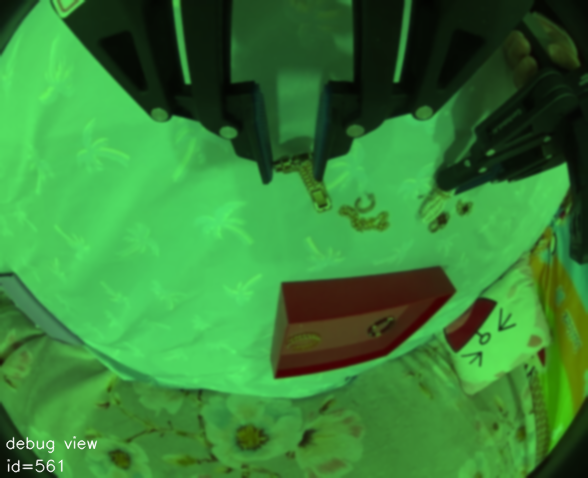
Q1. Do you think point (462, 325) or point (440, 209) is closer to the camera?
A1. point (440, 209)

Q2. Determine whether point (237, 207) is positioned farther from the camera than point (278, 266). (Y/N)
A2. N

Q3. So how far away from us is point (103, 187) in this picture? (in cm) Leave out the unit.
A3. 13

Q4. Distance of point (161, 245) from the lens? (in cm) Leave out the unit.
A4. 18

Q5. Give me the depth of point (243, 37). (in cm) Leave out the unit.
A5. 9

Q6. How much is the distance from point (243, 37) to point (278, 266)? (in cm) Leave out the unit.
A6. 19

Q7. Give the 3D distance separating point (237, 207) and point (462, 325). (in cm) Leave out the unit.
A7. 66

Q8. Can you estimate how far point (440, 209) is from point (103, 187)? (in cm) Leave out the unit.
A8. 29

